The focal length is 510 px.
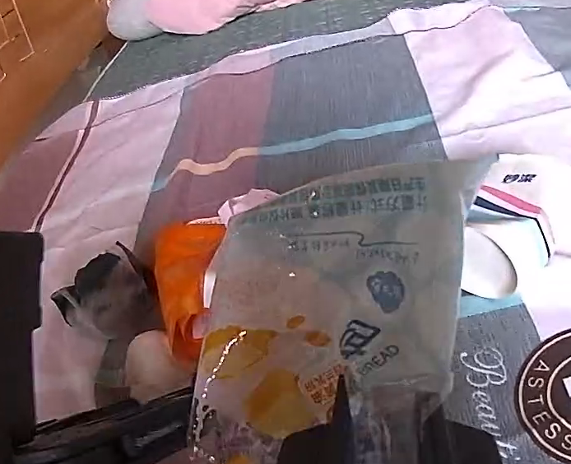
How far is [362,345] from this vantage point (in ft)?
0.363

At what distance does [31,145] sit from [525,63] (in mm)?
624

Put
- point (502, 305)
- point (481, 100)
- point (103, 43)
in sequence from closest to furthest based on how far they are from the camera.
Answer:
point (502, 305), point (481, 100), point (103, 43)

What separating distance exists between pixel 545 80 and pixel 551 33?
0.109m

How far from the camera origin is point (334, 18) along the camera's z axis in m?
0.644

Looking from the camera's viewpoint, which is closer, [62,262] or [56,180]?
[62,262]

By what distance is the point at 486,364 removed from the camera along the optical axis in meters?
0.238

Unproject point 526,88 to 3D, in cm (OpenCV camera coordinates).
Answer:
(20.6, -13.0, 39.6)

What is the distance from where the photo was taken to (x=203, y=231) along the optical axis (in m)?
0.339

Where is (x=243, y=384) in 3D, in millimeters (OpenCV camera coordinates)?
(-11, 38, 124)

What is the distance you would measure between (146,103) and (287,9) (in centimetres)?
27.0

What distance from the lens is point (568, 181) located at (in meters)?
0.257

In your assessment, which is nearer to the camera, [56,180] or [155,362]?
[155,362]

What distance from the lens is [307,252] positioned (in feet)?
0.406

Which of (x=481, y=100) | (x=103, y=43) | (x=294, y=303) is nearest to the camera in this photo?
(x=294, y=303)

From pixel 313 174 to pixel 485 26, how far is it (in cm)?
28.4

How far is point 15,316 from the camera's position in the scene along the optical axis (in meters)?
0.161

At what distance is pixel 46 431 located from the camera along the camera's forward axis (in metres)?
0.153

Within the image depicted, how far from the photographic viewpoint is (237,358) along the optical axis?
126 millimetres

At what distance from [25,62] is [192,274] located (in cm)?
59.0

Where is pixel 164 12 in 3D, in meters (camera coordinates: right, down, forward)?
(-0.214, -0.361, 0.776)

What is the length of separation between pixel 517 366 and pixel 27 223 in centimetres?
50.2

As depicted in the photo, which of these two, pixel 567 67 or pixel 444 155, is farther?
pixel 567 67
